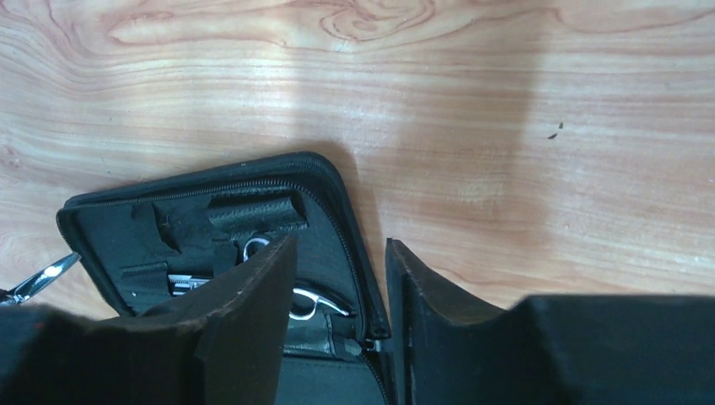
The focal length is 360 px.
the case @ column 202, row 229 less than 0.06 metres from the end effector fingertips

No.

